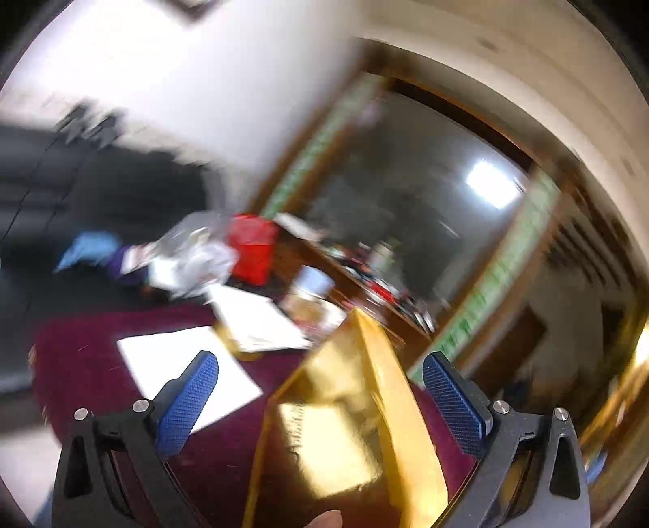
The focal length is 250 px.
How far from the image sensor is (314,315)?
54.5cm

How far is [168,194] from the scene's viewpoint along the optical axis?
1.02 metres

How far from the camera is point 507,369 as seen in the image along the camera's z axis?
3455mm

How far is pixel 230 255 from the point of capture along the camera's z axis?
3.818 ft

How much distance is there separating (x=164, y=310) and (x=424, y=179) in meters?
1.64

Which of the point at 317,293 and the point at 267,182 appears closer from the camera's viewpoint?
the point at 317,293

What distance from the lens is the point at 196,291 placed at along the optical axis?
0.96 metres

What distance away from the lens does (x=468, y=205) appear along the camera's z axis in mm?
1382

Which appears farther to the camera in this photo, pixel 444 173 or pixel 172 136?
pixel 444 173

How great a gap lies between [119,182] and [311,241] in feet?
3.76

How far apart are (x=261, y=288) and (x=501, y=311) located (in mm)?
1434

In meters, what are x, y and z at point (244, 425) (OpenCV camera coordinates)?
(-0.109, 0.210, 0.305)

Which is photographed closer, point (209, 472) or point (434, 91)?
point (209, 472)

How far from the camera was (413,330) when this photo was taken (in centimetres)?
131.3

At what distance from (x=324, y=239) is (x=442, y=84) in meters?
1.57

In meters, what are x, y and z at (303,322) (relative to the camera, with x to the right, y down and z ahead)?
(-0.037, 0.094, 0.547)

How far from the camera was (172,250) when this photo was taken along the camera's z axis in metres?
0.92
